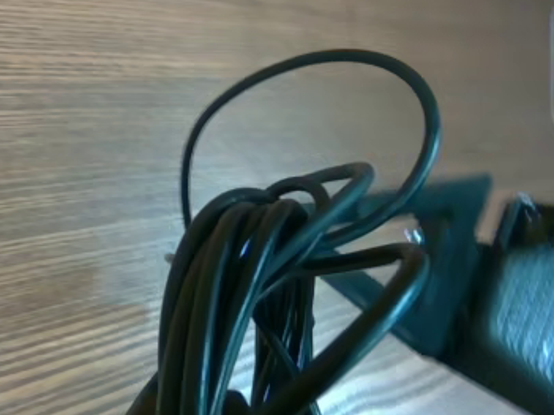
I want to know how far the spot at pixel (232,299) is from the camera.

9.3 cm

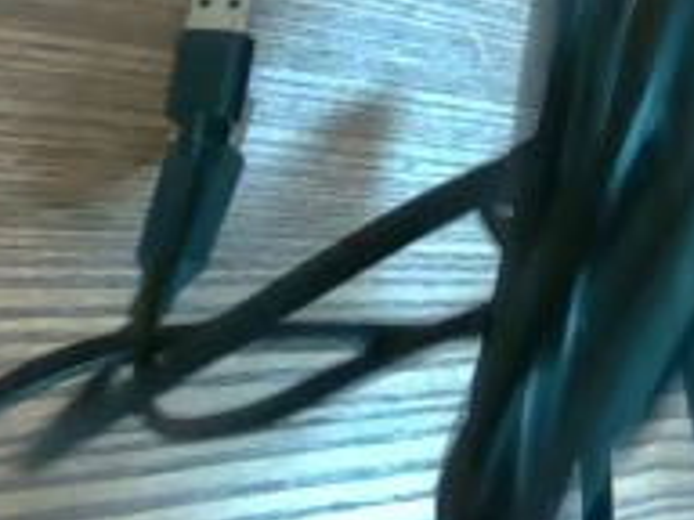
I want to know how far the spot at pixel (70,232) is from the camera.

22.9 cm

